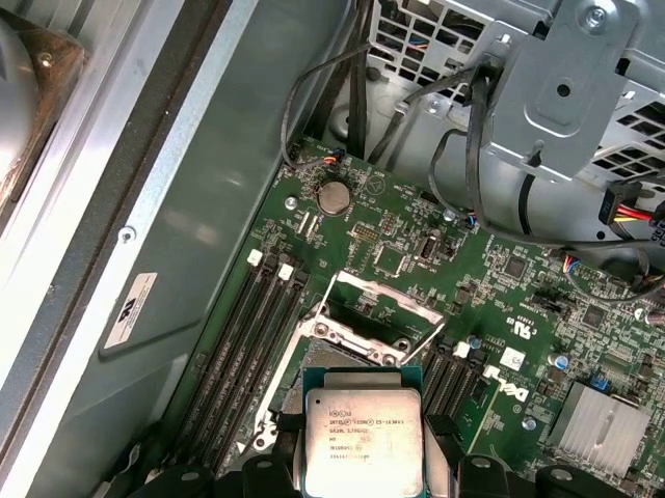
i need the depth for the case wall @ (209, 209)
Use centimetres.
18.3
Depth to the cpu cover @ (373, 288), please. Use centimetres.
25.7
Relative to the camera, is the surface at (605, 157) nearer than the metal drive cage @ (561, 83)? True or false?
False
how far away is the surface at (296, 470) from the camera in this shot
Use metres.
0.120
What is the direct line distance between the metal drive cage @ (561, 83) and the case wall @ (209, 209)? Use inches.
6.5
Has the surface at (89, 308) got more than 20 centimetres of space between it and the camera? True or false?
False
